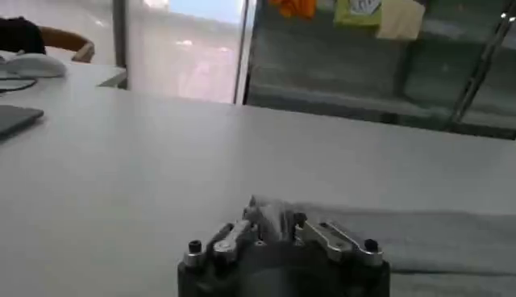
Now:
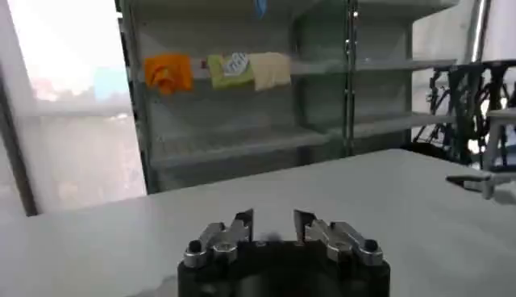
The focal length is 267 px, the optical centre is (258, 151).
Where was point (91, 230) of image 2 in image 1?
[233, 122]
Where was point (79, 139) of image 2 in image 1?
[175, 45]
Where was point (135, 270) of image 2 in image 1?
[297, 169]
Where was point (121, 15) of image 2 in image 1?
out of view
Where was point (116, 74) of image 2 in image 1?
out of view
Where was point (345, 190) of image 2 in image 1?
[494, 167]
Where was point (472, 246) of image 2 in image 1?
out of view
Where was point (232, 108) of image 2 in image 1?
[332, 54]
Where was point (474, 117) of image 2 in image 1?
out of view
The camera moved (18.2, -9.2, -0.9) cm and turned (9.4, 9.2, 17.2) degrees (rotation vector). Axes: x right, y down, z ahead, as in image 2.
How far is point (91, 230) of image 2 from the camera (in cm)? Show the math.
Same point in image 1: (233, 122)
Lens distortion: small
Corrected for the turn = (233, 122) rotated by (-9.4, -9.2, -17.2) degrees = (188, 181)
Shift in x = 188 - 91 = 97 px
Pixels from centre = 188 - 258 = -70 px
Depth = (focal length * move right - pixels from centre * move ahead) / shift = (267 * 18.2 - (-70) * (-0.9)) / 97 = (4859.4 - 63) / 97 = 4796.4 / 97 = 49.4 cm
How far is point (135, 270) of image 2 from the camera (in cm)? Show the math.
Same point in image 1: (297, 169)
Lens distortion: small
Corrected for the turn = (297, 169) rotated by (-9.4, -9.2, -17.2) degrees = (265, 207)
Shift in x = 265 - 135 = 130 px
Pixels from centre = 265 - 258 = 7 px
Depth = (focal length * move right - pixels from centre * move ahead) / shift = (267 * 18.2 - 7 * (-0.9)) / 130 = (4859.4 - (-6.3)) / 130 = 4865.7 / 130 = 37.4 cm
